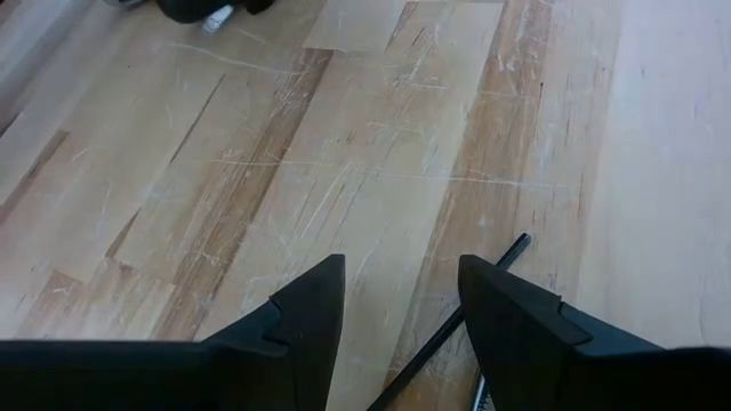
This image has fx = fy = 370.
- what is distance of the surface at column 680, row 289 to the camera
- Approximately 10.0 cm.
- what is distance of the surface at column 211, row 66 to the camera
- Approximately 18.9 cm.
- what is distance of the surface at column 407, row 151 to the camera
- Approximately 14.0 cm.
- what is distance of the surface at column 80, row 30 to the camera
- Approximately 23.9 cm.
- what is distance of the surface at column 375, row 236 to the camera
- Approximately 13.0 cm.
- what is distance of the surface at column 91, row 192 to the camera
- Approximately 17.8 cm.
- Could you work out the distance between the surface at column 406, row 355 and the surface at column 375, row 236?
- Just about 4.0 cm.
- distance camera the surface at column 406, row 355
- I'd say 11.2 cm.
